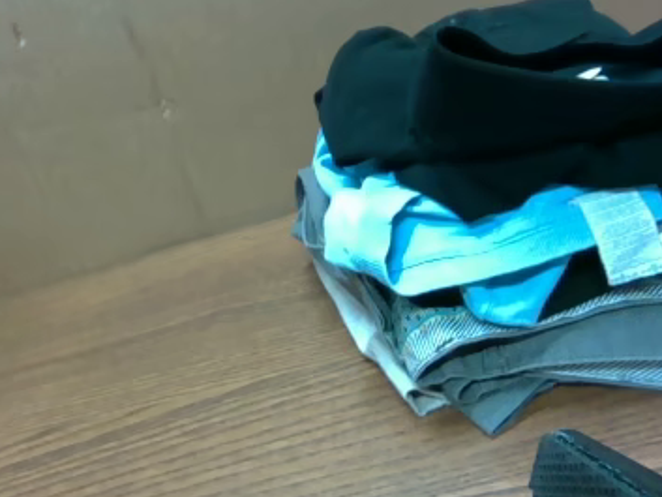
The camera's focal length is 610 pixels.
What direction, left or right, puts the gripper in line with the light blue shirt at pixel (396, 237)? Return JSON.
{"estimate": "right"}

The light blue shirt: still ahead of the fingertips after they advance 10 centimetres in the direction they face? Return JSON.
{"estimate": true}

